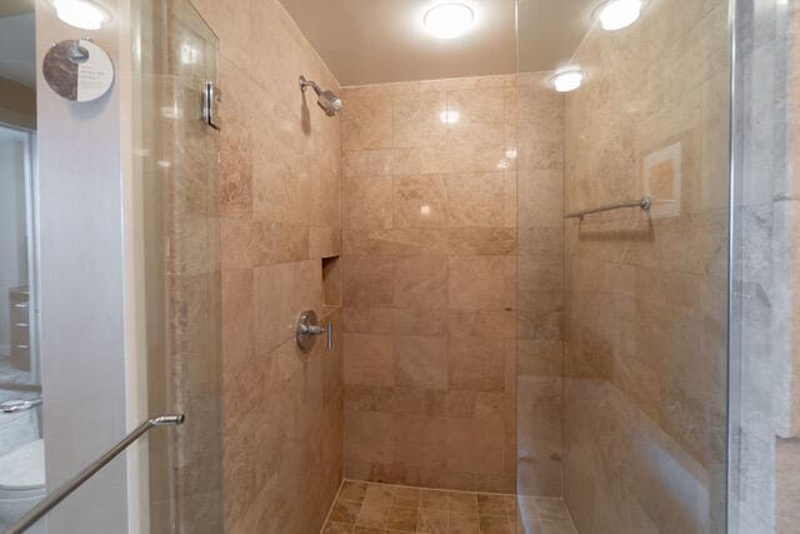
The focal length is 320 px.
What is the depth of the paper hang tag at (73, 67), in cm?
58.2
